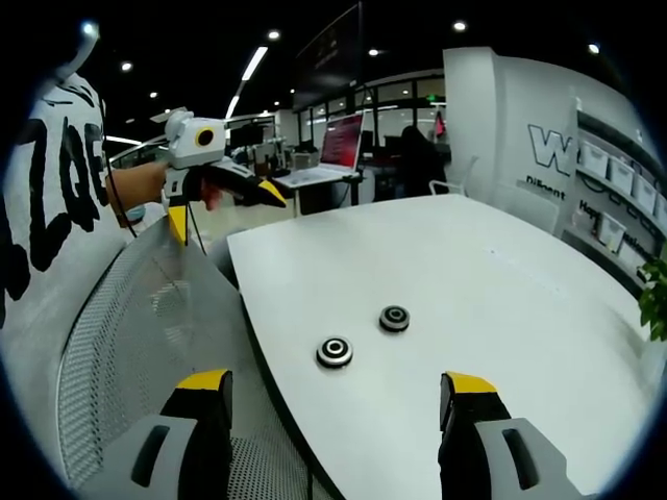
Q: Tell me how far into the scene the spot at pixel <464, 341> sits, measured from the camera. Tell me briefly.
A: 262 millimeters.
Q: Tell me how far into the scene the spot at pixel <446, 411> sits, measured from the camera. Tell me briefly.
A: 77 millimeters.
Q: Tell me how far into the scene the spot at pixel <188, 176> sits, measured from the camera. Tell me briefly.
A: 212 millimeters.
Q: Tell me how far into the scene the spot at pixel <384, 430> sits, measured from the camera. Tell me briefly.
A: 172 millimeters.
Q: Tell me how far into the scene the spot at pixel <386, 179> sits, measured from the camera. Tell me briefly.
A: 2019 millimeters.
Q: Tell me how far into the scene the spot at pixel <442, 91> sits, measured from the camera. Tell me briefly.
A: 2255 millimeters.
Q: Estimate the camera's range to the spot at pixel <463, 156>. Tell me briefly.
A: Looks like 1888 millimeters.
